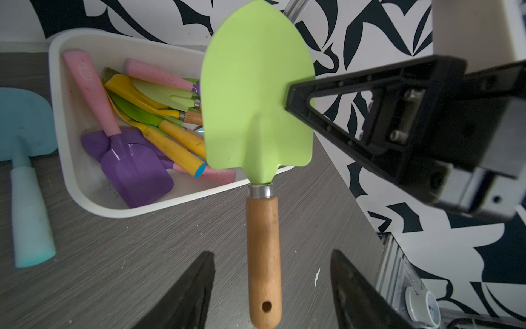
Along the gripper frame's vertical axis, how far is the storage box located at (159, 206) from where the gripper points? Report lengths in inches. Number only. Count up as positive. -2.3
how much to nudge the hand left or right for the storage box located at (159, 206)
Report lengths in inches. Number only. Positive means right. -5.1
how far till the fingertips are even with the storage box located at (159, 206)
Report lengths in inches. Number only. 4.3
